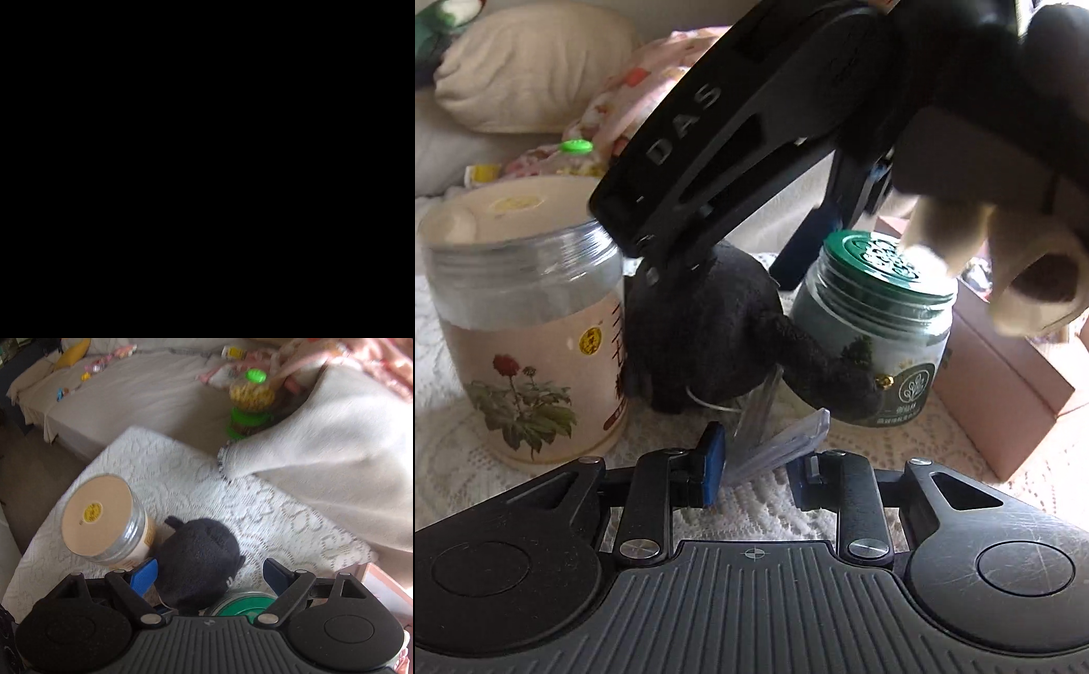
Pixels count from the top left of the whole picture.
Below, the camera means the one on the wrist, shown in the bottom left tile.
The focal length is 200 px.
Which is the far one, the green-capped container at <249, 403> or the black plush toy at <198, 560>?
the green-capped container

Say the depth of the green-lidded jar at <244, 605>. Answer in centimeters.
11.9 cm

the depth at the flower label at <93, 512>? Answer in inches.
5.5 in

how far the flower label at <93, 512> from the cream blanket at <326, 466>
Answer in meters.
0.207 m

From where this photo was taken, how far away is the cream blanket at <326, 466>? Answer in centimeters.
16.0 cm

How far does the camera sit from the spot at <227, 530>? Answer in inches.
6.6 in

